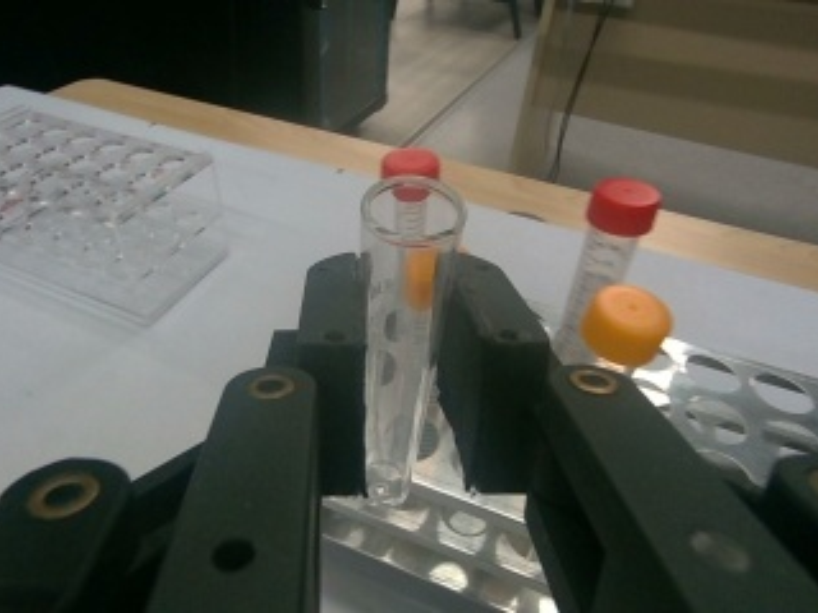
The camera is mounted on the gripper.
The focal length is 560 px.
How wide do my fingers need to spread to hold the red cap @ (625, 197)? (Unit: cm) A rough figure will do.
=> 2 centimetres
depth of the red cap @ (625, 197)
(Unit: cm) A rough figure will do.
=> 17 centimetres
